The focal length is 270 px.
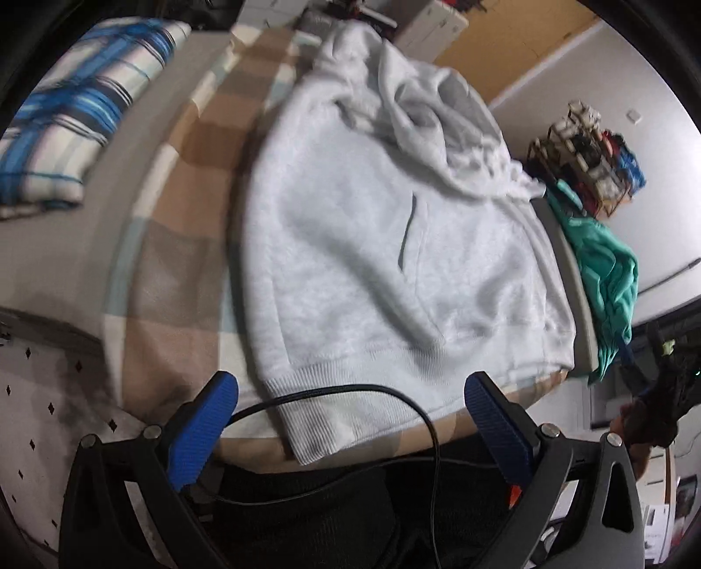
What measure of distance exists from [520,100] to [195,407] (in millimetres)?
2509

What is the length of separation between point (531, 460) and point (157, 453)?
0.355 ft

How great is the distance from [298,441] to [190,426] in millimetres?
91

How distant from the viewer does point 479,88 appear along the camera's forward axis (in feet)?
4.81

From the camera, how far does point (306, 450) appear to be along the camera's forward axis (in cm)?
14.4

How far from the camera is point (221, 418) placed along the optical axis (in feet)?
0.29

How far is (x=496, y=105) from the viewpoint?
62.07 inches

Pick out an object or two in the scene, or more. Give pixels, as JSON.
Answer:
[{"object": "large light grey hoodie", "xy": [386, 228]}, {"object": "folded blue plaid cloth", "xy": [74, 117]}, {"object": "black cable", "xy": [394, 394]}, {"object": "checked blanket", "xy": [175, 244]}]

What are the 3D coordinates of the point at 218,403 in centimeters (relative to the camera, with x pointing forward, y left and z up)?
(8.9, 5.0, -4.0)

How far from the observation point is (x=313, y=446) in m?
0.14

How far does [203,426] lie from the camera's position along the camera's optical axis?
7.6cm

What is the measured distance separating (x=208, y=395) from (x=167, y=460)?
33 mm

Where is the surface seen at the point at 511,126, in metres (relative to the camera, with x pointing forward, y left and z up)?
(1.487, -1.264, 1.346)

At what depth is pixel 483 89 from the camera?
145.7 centimetres

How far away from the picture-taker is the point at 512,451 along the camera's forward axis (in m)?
0.06
